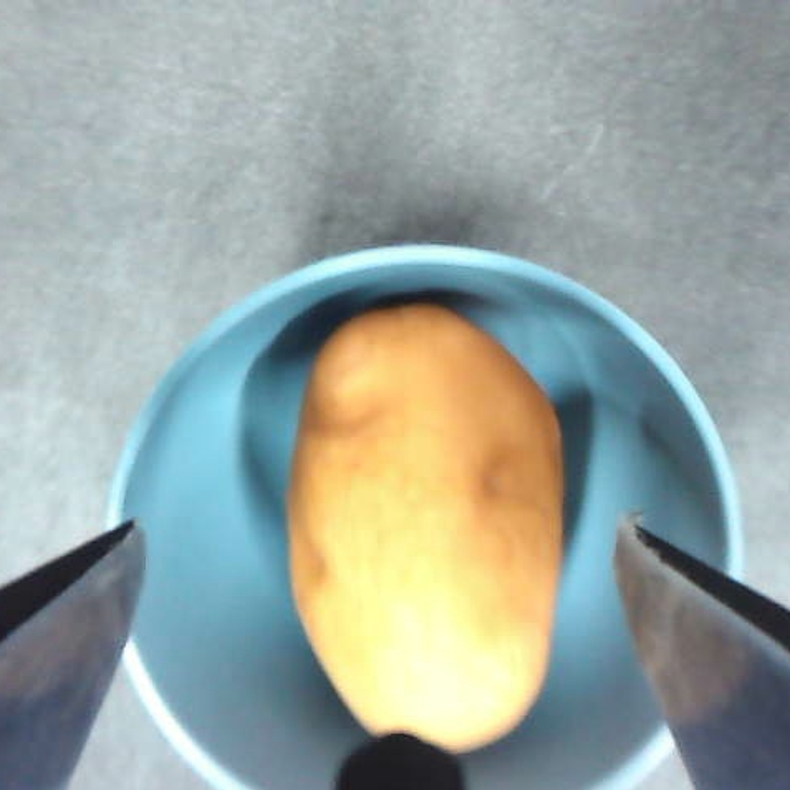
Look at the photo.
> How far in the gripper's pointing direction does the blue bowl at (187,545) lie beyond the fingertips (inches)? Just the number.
1.0
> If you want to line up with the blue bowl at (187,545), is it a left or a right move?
left
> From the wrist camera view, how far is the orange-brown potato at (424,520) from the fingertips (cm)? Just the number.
0.7
